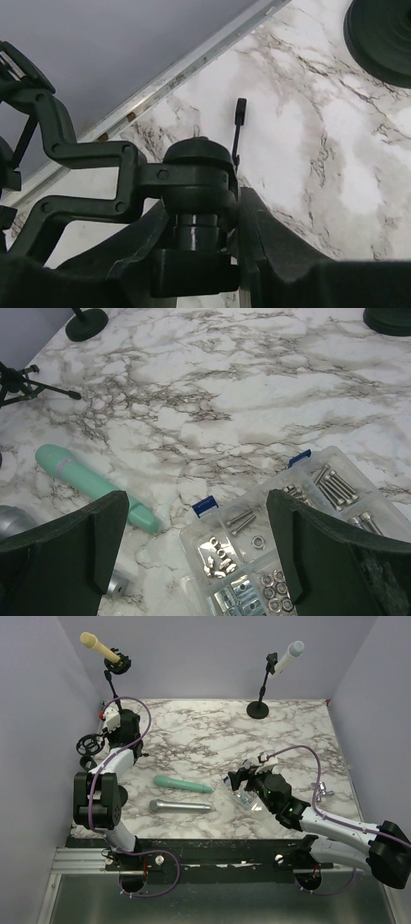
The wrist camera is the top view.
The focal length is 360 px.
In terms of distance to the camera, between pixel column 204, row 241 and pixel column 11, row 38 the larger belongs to pixel column 11, row 38.
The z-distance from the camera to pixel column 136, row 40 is 30.5 cm.
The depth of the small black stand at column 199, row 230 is 11.4 cm.
